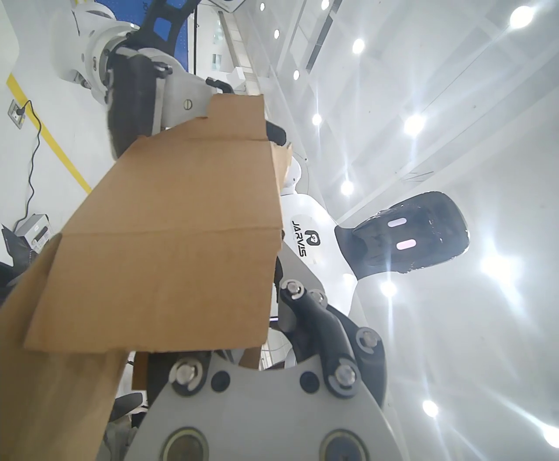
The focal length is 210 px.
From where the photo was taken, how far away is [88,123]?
2.06 metres

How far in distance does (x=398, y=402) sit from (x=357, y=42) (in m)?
7.26

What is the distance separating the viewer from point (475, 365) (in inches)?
122.16

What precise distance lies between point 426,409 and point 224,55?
925.6 centimetres

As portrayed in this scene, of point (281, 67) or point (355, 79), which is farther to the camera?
point (281, 67)

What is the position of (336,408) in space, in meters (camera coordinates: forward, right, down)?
(0.051, 0.018, 0.045)

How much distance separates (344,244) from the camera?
0.46m

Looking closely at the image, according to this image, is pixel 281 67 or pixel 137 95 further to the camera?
pixel 281 67

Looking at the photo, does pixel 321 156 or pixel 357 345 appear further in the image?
pixel 321 156

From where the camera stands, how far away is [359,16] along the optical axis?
12.382 feet

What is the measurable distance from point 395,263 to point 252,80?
284.64 inches

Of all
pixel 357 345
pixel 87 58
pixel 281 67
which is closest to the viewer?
pixel 357 345

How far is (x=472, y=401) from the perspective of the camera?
2.94 m

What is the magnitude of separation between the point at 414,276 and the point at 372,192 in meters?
1.94

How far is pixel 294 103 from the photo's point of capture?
17.659ft

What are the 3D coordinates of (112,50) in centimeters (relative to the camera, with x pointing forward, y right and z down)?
(16.7, -13.5, -16.1)

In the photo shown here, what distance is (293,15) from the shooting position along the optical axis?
4619 millimetres

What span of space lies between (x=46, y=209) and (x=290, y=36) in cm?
625.8

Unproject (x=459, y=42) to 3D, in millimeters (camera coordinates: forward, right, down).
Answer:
(2941, 3105, -3103)

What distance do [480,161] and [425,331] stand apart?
10.512 feet

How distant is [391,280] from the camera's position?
421.8 cm

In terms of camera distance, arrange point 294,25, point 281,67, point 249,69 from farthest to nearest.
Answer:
1. point 249,69
2. point 281,67
3. point 294,25

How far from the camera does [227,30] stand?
5.51m
